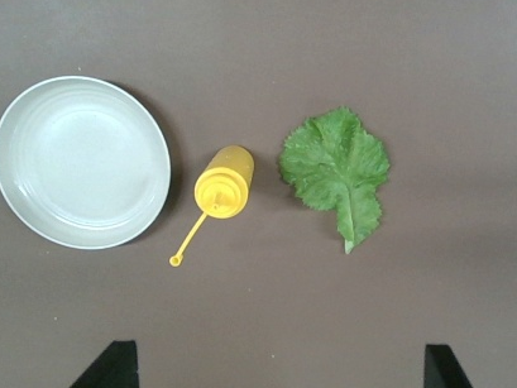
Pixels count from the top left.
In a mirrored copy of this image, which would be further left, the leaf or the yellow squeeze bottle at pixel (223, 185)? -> the leaf
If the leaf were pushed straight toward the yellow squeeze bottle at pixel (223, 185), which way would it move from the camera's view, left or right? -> left
